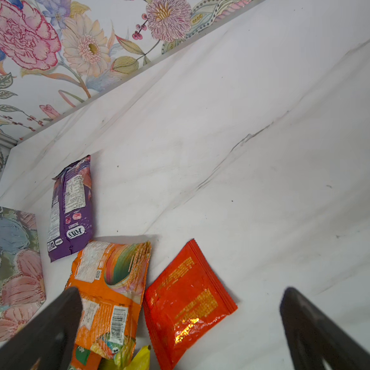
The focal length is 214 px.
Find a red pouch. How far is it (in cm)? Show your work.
Pixel: (185, 301)
Endpoints: (154, 280), (204, 334)
Span in the image = sqrt((204 - 154)**2 + (334 - 280)**2) = 74 px
Physical span ~ 7.9 cm
Depth = focal length * physical span / span in the image = 214 * 7.9 / 74 = 22.8 cm
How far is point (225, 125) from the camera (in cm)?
29.7
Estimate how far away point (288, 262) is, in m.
0.207
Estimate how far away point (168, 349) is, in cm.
23.0
